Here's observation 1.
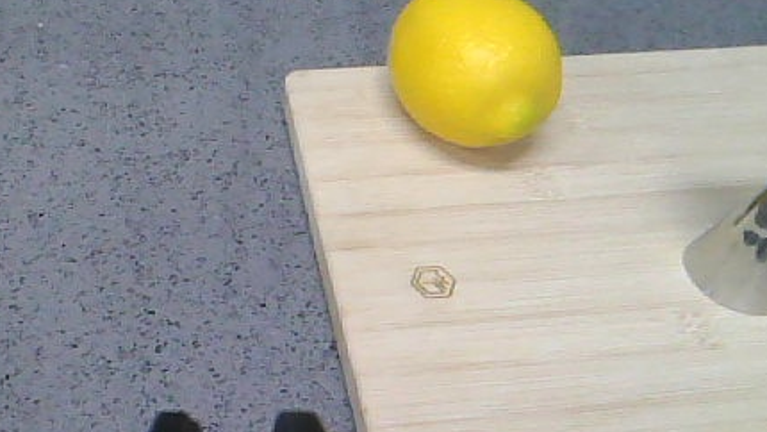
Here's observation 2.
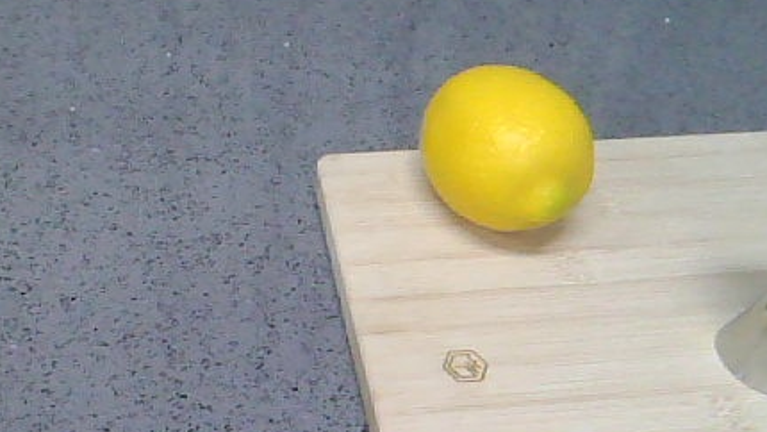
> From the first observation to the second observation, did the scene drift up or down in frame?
down
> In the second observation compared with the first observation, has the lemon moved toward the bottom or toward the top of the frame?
toward the bottom
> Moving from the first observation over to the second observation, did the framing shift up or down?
up
